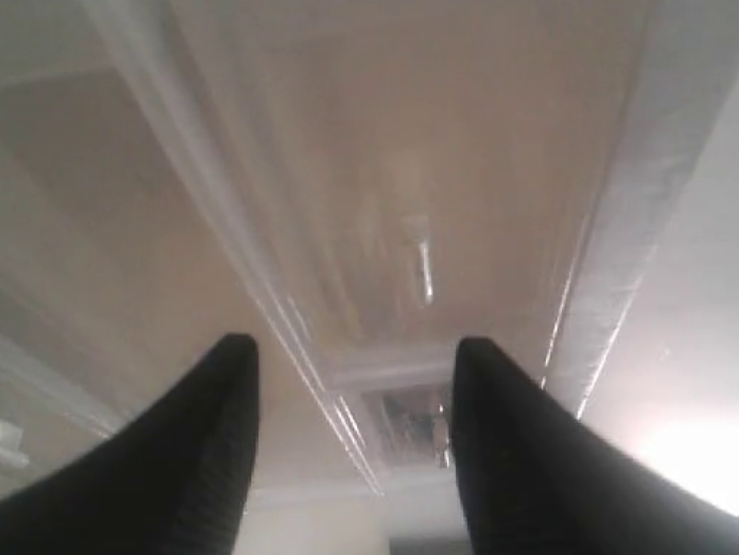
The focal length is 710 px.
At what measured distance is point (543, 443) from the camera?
3.32 inches

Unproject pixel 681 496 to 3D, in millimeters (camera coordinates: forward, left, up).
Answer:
(73, -31, -22)

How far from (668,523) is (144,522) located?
4.7cm

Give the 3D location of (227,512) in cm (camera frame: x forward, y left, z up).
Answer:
(9.6, 1.8, -3.0)

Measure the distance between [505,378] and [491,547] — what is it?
0.02 m

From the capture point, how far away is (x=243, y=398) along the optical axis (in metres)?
0.10

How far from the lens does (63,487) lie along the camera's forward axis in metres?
0.07

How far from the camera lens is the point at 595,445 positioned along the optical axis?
85 mm

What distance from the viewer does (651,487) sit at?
75mm

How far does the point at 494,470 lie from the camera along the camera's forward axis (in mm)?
97

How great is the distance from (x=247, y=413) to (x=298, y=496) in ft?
0.90

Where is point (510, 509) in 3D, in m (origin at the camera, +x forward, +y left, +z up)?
(0.090, -0.017, -0.028)

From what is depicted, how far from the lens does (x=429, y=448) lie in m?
0.33

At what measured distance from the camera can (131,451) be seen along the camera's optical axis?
80mm

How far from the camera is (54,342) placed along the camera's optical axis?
0.750 feet

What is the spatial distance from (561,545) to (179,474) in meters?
0.04
